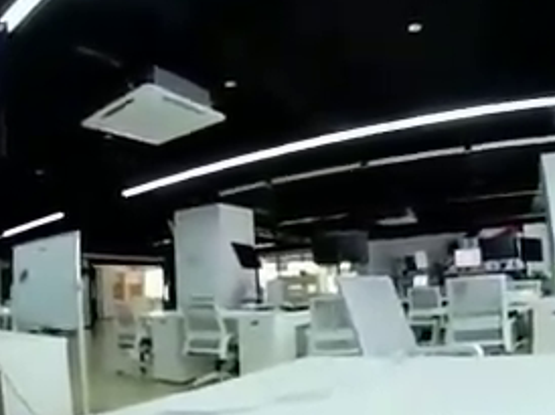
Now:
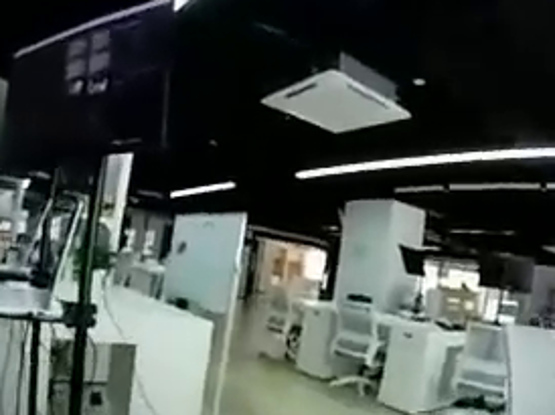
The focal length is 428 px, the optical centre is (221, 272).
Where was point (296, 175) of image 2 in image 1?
[123, 193]
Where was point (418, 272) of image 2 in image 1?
[254, 266]
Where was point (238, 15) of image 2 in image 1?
[56, 42]
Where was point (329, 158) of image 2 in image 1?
[152, 172]
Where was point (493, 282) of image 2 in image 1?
[330, 260]
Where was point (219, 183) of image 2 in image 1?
[49, 215]
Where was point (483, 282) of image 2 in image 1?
[320, 263]
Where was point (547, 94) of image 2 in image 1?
[358, 79]
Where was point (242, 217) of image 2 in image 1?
[76, 236]
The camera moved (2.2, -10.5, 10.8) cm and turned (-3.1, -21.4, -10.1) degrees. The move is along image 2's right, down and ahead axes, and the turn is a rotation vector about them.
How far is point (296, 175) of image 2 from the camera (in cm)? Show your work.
Same point in image 1: (123, 193)
Lens distortion: small
Corrected for the turn = (123, 193) rotated by (3.1, 21.4, 10.1) degrees = (302, 168)
Shift in y = 168 - 175 = -7 px, too small to triangulate
Depth ≈ 482.5 cm
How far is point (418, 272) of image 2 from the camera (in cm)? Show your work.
Same point in image 1: (254, 266)
Lens distortion: too large to triangulate
Depth ≈ 443.3 cm
